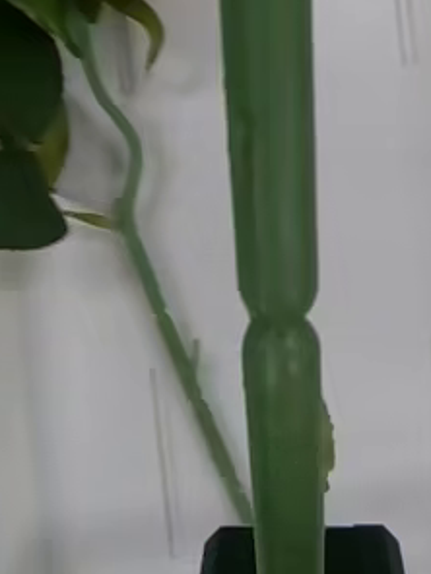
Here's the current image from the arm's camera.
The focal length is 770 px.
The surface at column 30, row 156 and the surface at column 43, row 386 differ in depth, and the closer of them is the surface at column 30, row 156.
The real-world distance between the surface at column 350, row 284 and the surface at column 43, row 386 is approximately 121 mm.
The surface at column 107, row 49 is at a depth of 280 mm.
